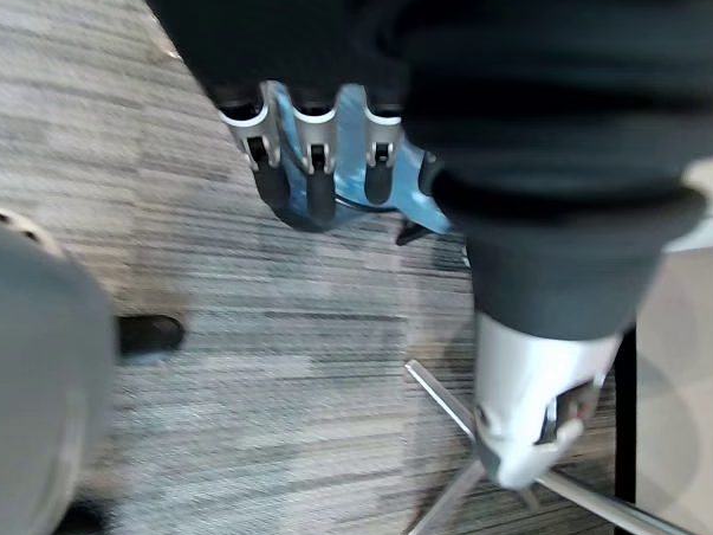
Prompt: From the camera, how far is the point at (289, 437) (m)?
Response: 0.583 m.

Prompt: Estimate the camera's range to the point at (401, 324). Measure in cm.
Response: 68.0 cm.

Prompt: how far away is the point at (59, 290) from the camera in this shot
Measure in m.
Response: 0.184 m.

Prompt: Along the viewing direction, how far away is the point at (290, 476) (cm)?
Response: 57.7 cm.

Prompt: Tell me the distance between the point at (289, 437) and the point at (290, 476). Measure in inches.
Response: 2.4 in.

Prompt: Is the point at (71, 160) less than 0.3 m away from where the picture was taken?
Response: No.

